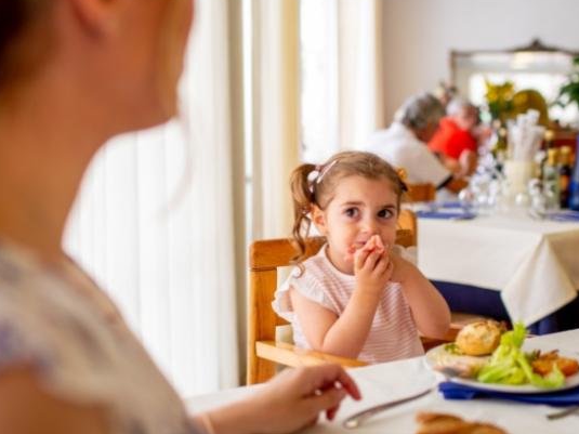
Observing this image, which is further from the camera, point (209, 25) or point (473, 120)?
point (473, 120)

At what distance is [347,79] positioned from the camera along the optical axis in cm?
694

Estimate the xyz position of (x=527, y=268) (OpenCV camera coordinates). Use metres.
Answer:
(0.84, 0.18, 2.77)

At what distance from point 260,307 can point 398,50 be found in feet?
19.9

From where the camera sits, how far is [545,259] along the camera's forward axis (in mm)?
2732

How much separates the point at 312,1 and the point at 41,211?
598 centimetres

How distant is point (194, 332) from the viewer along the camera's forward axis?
3249mm

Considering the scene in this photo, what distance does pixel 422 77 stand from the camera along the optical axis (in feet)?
24.5

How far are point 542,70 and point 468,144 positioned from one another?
202 centimetres

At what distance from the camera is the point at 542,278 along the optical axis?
2.73 metres

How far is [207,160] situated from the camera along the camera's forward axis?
3.23m

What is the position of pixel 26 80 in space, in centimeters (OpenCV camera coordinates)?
(-16, -8, 49)

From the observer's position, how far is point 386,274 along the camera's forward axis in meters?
1.67

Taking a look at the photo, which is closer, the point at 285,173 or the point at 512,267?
the point at 512,267

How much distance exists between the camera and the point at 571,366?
1.12 metres

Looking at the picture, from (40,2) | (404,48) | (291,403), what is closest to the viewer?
(40,2)

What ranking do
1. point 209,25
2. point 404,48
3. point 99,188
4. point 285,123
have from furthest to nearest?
point 404,48, point 285,123, point 209,25, point 99,188

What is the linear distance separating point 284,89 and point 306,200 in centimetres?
232

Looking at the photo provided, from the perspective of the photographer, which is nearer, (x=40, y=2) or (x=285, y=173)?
(x=40, y=2)

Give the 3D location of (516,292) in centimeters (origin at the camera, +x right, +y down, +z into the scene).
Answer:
(80, 27, 277)

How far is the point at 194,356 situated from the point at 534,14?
205 inches

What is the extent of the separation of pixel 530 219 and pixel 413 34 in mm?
4639

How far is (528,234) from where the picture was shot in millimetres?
2796
